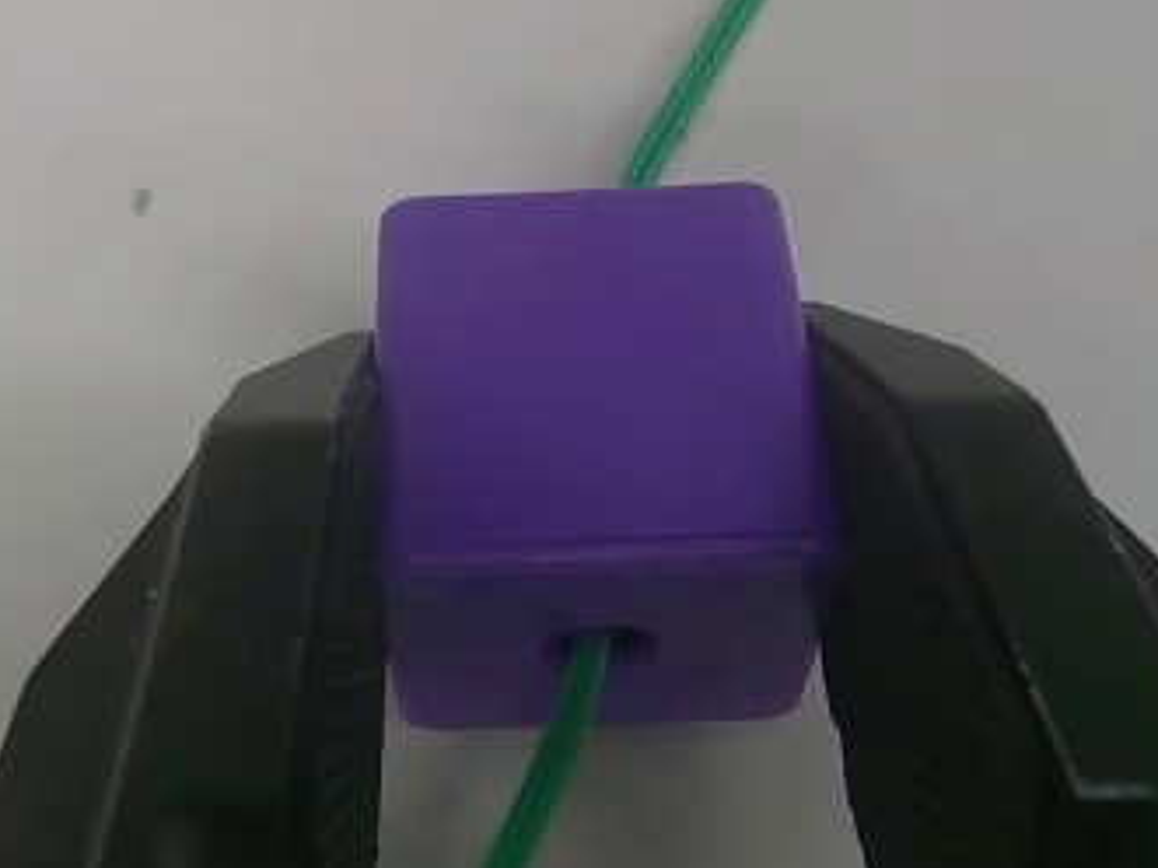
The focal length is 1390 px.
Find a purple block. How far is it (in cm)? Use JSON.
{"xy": [610, 463], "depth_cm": 8.4}
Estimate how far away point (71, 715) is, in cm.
6.4
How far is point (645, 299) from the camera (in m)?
0.091
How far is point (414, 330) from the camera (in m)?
0.090
